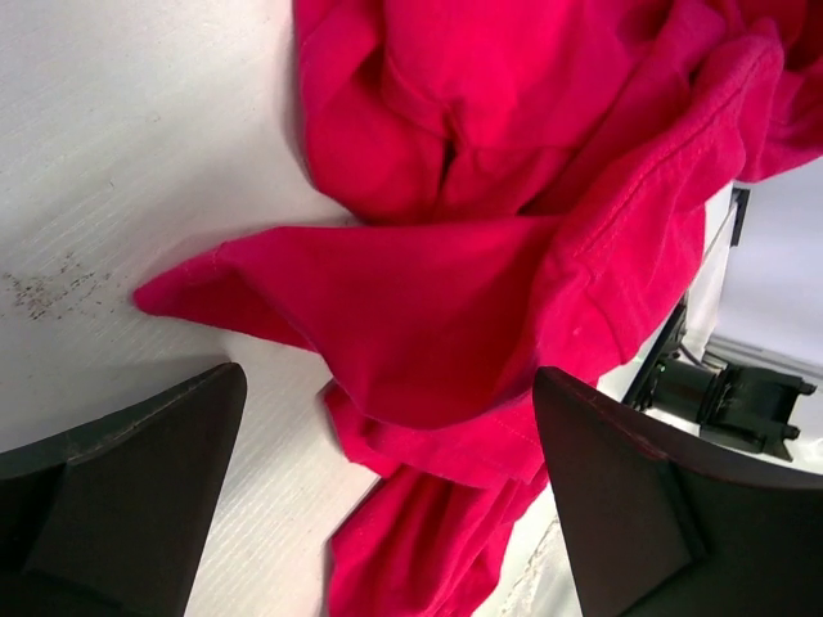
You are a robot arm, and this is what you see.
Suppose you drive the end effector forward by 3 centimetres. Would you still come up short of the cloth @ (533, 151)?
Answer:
yes
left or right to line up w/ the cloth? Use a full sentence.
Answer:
The side of the gripper that the cloth is on is the right.
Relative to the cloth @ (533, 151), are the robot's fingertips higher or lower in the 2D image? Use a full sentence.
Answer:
In the 2D image, the robot's fingertips appear lower than the cloth @ (533, 151).
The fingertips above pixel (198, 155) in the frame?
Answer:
No.
